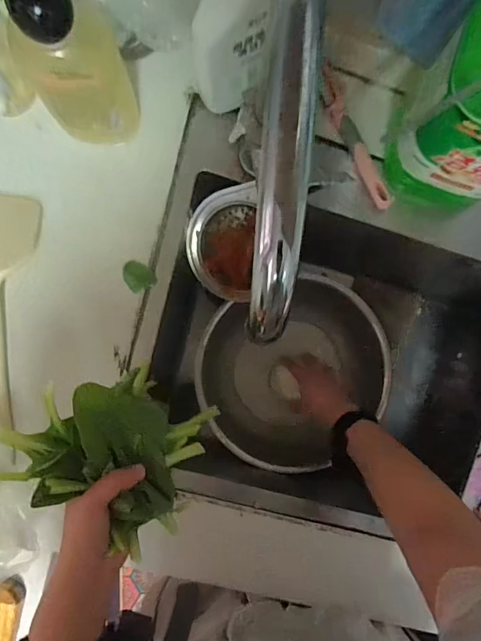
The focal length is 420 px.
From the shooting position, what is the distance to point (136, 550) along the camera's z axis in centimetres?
35.4

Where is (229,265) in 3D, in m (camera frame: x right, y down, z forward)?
(-0.012, -0.064, 0.604)

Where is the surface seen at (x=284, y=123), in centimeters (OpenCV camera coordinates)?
(2.2, -8.5, 21.6)

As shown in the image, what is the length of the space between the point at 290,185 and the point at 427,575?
328 millimetres

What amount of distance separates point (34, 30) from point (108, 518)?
1.266ft

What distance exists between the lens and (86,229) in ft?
1.709

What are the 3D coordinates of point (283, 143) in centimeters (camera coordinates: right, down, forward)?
(2.1, -7.7, 21.6)

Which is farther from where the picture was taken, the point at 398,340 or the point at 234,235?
the point at 398,340

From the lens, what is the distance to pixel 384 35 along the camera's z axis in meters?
0.499

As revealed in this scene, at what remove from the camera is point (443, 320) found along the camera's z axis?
2.342 ft

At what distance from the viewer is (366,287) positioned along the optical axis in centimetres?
74.3

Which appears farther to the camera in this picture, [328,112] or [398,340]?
[398,340]

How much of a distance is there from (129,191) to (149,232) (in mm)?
48

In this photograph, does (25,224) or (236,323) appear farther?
(236,323)

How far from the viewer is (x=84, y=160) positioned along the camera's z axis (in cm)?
52.8

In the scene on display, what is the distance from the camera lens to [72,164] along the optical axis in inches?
20.76

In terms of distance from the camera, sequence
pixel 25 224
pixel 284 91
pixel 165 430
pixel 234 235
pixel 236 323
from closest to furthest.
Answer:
pixel 284 91, pixel 165 430, pixel 25 224, pixel 234 235, pixel 236 323

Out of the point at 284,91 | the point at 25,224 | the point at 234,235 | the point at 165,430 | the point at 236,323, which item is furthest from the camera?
the point at 236,323

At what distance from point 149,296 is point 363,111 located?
1.107 feet

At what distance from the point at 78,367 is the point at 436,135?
438 mm

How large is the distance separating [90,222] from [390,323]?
486 millimetres

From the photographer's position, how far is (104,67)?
0.446m

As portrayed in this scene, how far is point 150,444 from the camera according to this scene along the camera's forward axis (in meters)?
0.370
